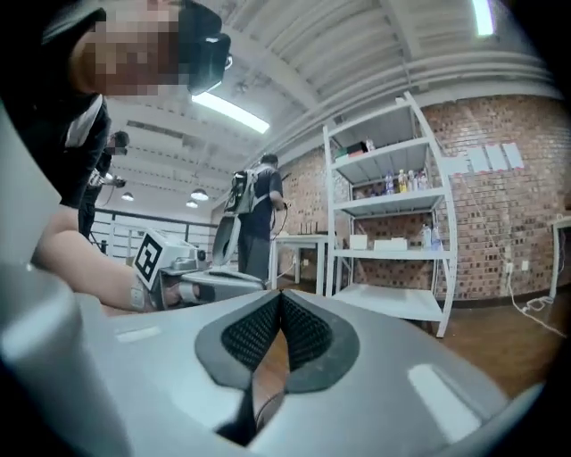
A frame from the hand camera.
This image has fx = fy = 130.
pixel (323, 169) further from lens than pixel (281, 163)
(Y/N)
N.
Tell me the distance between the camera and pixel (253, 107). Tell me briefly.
Depth: 1.82 meters.
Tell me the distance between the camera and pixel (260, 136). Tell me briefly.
Depth: 2.58 meters.
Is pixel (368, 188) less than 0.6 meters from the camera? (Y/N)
N.
